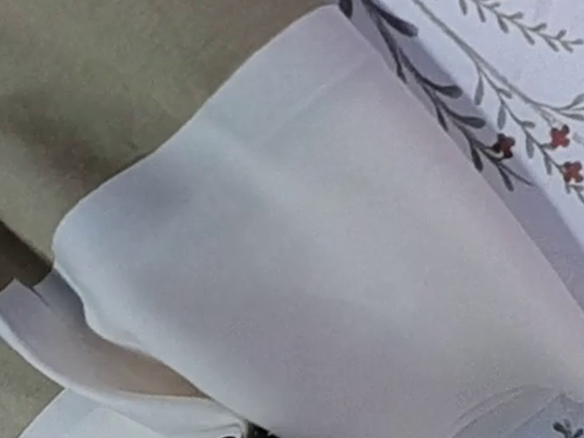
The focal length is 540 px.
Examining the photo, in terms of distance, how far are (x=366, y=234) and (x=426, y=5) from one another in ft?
0.132

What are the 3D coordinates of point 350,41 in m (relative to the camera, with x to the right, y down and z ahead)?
(0.010, -0.029, 0.085)

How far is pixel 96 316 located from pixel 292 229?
4.1 centimetres

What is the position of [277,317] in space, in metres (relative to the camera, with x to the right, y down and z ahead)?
(-0.003, 0.018, 0.095)

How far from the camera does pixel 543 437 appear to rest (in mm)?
95

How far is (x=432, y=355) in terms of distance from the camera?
9.5 cm

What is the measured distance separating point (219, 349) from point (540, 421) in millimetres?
65

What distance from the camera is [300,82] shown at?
9.0cm

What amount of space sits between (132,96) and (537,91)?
0.071 meters

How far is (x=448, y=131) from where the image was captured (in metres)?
0.086

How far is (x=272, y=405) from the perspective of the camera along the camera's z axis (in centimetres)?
9.5

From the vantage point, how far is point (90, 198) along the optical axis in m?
0.093

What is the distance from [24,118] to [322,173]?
0.201ft

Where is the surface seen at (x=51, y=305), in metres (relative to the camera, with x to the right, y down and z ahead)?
(-0.049, 0.018, 0.100)

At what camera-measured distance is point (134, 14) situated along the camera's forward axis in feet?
0.296

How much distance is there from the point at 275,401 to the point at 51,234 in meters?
0.055

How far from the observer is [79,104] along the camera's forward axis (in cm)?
9.6

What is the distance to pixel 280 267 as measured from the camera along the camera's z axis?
0.094 metres
